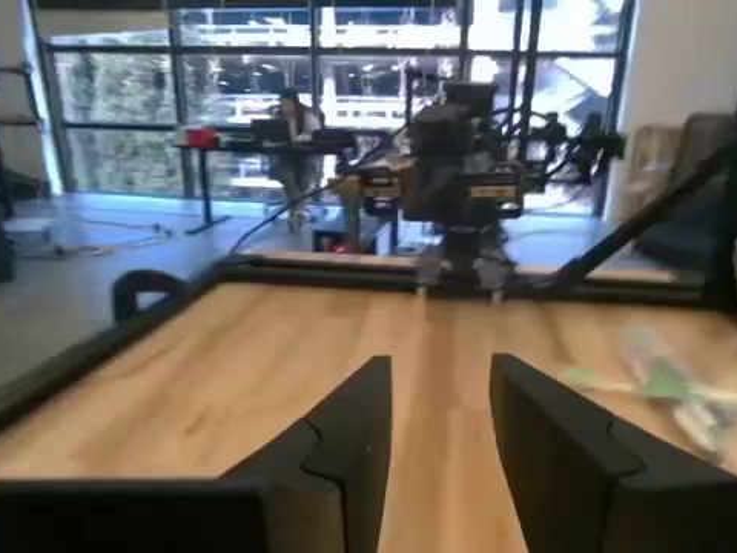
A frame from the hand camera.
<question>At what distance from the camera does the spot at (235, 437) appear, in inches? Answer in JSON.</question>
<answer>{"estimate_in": 16.0}</answer>
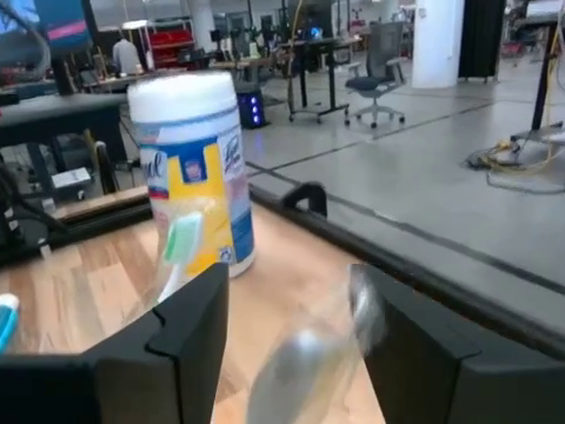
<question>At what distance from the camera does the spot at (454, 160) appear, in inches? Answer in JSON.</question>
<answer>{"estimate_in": 130.9}</answer>
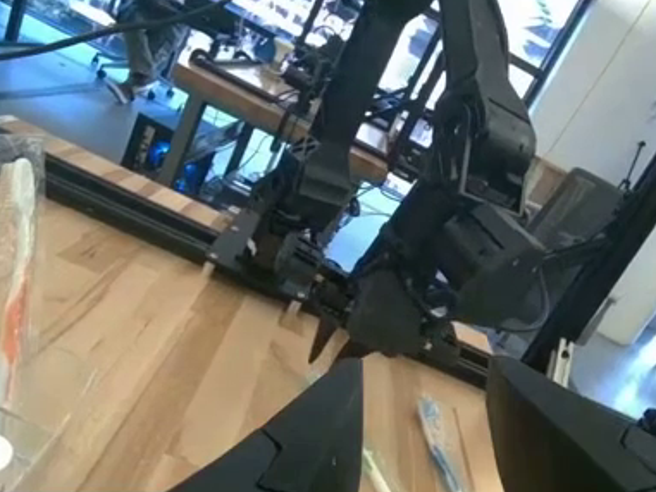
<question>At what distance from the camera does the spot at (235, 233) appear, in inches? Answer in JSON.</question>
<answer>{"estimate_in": 28.2}</answer>
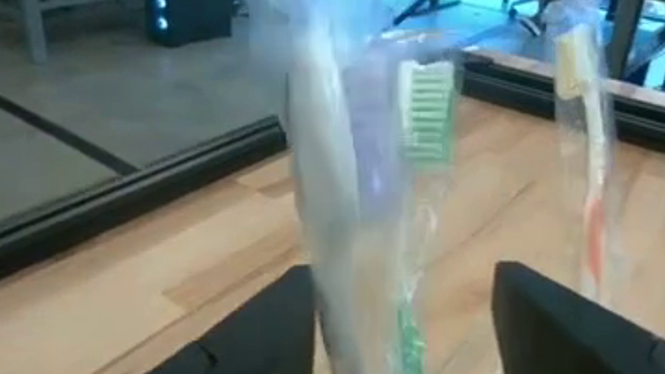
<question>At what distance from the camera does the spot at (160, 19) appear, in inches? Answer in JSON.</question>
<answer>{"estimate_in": 142.2}</answer>
